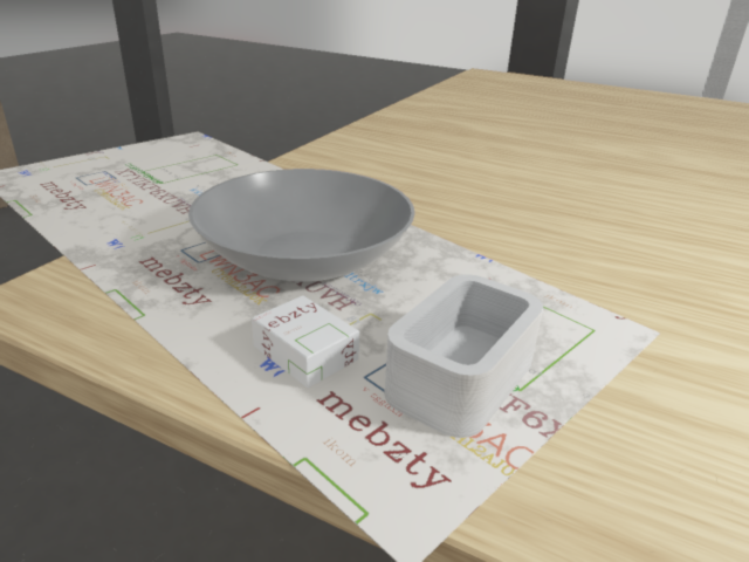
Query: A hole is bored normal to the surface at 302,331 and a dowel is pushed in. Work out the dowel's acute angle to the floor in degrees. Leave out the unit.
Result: 90
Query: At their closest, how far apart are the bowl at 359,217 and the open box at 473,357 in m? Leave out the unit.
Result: 0.061
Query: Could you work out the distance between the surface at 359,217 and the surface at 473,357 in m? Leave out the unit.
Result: 0.202
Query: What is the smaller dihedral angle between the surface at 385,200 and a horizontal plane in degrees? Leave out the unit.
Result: 57
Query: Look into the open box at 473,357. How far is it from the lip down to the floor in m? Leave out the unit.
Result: 0.035
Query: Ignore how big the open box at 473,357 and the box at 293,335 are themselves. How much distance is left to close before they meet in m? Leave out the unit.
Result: 0.028
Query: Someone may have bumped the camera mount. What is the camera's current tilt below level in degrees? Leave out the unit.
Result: 30
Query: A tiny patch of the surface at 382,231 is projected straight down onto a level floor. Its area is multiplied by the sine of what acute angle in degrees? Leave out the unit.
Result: 48
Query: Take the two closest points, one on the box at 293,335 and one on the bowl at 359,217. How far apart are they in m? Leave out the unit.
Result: 0.020
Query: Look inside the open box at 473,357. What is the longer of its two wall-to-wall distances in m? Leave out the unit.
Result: 0.082
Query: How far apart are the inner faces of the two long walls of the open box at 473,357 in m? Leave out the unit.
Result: 0.046
